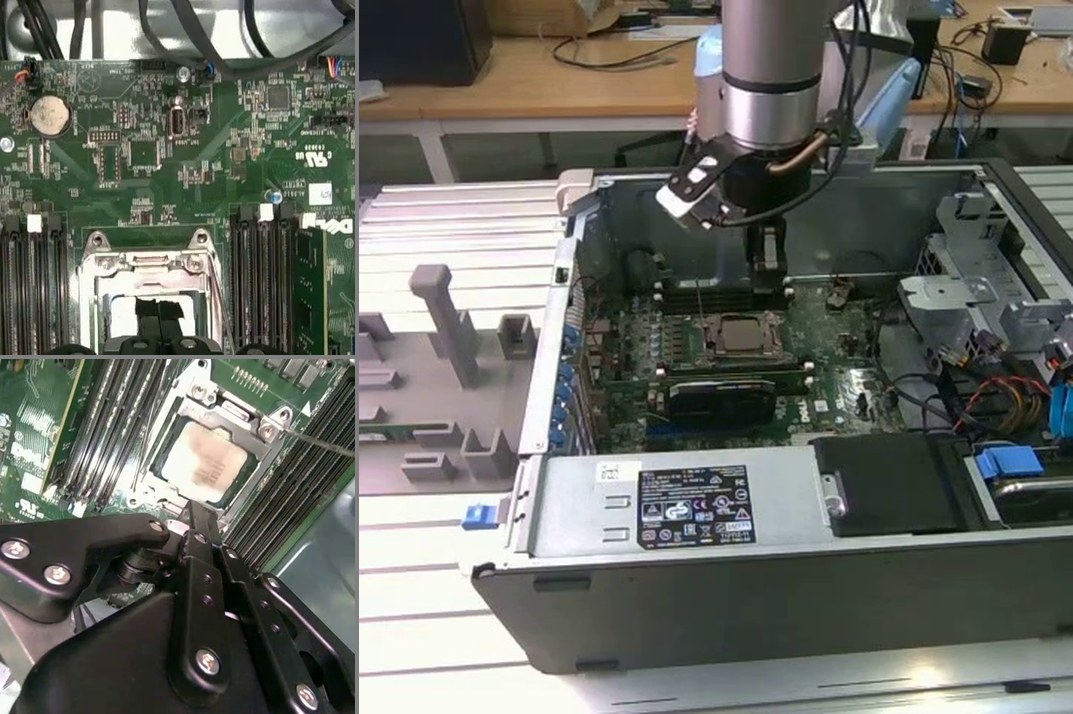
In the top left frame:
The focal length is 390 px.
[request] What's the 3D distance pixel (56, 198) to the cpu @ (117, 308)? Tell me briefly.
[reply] roughly 66 mm
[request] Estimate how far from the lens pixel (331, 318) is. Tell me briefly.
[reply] It's 225 mm away.
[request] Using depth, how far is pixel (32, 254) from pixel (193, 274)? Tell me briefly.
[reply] It's about 86 mm.
